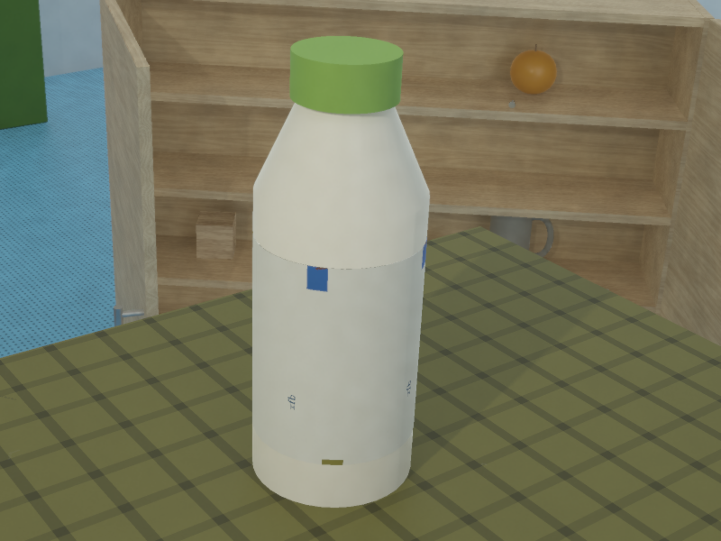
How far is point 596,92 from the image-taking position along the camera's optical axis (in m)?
1.749

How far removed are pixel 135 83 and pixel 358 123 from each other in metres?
1.001

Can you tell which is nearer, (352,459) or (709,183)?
(352,459)

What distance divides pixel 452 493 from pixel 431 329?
0.345 ft

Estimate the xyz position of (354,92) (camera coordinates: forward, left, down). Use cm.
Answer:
(29.8, 0.2, -4.6)

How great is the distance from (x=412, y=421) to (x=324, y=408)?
0.035 meters

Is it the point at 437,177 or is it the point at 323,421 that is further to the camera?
the point at 437,177

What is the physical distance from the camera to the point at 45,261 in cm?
252.4

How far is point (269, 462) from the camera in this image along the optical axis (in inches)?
13.54

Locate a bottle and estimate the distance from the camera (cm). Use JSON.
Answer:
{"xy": [338, 280], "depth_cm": 31.0}

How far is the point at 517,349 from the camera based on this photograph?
1.422ft

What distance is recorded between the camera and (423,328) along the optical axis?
0.445 meters

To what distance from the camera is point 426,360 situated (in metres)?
0.423

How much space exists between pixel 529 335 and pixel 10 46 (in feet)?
9.980

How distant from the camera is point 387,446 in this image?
33.9 cm

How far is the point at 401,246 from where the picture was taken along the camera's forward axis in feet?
1.025

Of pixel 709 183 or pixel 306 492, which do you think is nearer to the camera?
pixel 306 492

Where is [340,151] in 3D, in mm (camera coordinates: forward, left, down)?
(302, 5, -31)
